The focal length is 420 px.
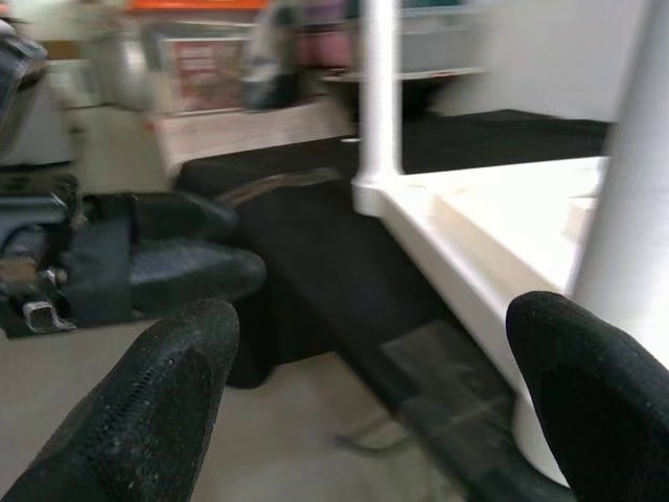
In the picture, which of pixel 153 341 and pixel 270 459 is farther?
pixel 270 459

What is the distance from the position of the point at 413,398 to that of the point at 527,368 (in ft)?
0.488

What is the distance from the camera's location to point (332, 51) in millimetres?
964

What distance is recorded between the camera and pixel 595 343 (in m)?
0.072

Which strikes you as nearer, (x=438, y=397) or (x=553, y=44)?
(x=438, y=397)

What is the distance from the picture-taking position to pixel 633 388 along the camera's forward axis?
63 millimetres

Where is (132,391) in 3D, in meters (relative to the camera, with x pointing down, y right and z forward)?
(0.022, -0.031, 0.063)

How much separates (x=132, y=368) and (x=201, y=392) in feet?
0.050

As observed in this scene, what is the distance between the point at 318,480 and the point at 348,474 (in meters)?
0.059

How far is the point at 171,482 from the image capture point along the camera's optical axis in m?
0.069

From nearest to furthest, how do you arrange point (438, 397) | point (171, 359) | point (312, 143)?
point (171, 359) < point (438, 397) < point (312, 143)

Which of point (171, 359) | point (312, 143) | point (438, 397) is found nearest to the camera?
point (171, 359)

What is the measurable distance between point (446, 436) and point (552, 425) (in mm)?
139

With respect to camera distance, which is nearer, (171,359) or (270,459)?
(171,359)

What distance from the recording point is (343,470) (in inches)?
31.93

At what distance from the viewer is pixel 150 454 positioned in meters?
0.063

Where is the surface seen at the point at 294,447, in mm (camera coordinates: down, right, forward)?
(399, -81, 838)

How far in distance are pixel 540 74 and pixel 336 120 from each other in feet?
1.463

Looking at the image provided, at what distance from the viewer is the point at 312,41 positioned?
1018 mm

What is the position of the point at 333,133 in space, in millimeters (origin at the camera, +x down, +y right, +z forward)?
(-224, -2, 841)

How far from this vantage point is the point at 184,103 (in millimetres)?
1036

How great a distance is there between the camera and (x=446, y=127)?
0.814 m
